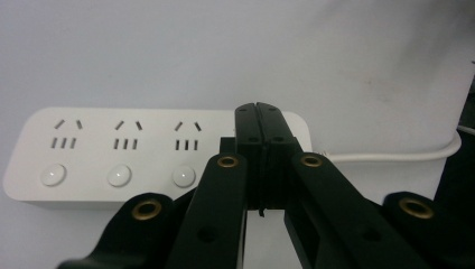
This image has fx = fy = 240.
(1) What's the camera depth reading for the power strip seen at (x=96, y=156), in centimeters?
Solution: 16.4
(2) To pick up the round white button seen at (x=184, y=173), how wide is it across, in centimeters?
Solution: 1.4
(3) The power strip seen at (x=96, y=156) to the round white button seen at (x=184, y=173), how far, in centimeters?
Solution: 6.1
